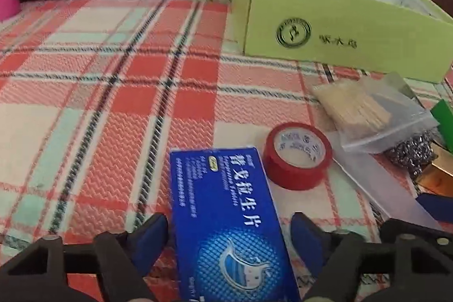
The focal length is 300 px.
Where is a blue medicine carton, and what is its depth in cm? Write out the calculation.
Pixel: (232, 253)
Endpoints: (175, 233), (279, 222)
Apparent size = sqrt((279 - 175)**2 + (233 - 222)**2) = 105 px
True size ~ 5.0 cm
Distance from the camera = focal length * true size / apparent size = 300 * 5.0 / 105 = 14.3 cm
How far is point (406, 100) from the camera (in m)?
0.217
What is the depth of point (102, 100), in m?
0.231
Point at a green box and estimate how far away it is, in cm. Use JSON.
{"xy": [379, 24], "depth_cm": 26.9}
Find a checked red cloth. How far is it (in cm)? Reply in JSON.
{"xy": [57, 119], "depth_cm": 21.0}
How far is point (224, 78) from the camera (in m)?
0.267
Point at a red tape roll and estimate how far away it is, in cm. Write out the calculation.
Pixel: (297, 156)
Endpoints: (264, 148), (328, 164)
Apparent size = sqrt((328 - 264)**2 + (164 - 148)**2) = 66 px
True size ~ 4.4 cm
Distance from the camera = focal length * true size / apparent size = 300 * 4.4 / 66 = 20.0 cm
